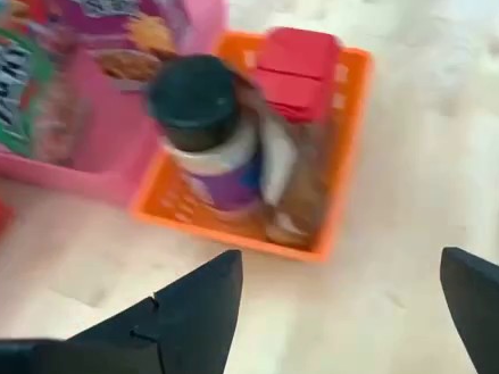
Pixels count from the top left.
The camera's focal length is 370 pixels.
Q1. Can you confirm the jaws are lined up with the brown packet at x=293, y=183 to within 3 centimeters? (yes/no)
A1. yes

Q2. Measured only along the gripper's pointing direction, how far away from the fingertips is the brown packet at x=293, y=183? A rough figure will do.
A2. 0.09 meters

